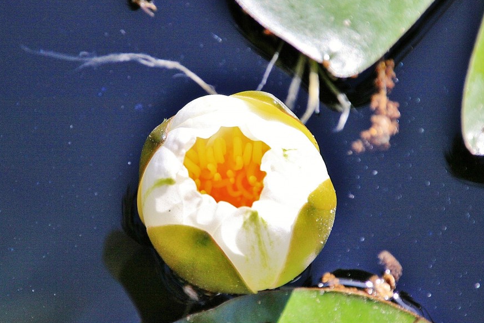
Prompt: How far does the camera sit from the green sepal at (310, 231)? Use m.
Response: Approximately 0.172 m.

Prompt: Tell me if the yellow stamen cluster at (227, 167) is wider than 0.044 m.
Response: Nope.

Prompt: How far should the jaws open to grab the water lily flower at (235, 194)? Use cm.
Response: Approximately 4.5 cm.

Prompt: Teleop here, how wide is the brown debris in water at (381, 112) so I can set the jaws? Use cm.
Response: Approximately 0.8 cm.

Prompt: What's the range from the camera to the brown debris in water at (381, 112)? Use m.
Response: Approximately 0.203 m.

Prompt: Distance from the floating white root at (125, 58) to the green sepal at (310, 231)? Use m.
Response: Approximately 0.072 m.

